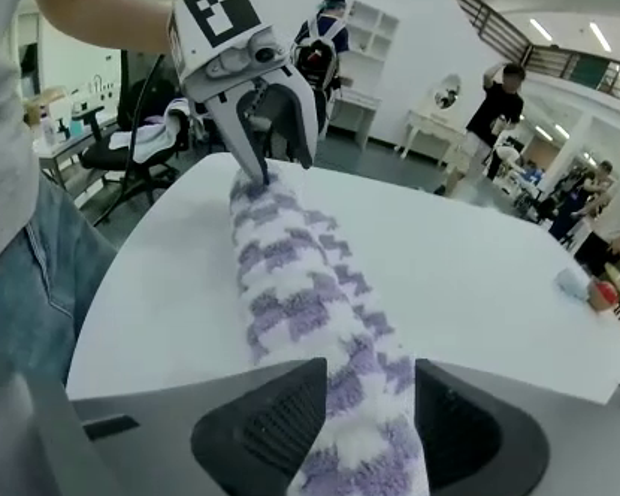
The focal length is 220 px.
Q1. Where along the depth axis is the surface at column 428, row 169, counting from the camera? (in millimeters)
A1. 3247

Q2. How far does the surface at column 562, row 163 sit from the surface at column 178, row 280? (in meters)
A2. 5.333

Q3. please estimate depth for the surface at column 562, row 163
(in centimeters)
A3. 233.7

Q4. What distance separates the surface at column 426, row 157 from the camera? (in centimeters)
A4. 353.3

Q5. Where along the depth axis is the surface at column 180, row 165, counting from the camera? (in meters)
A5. 1.867

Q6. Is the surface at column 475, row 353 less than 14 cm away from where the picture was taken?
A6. no

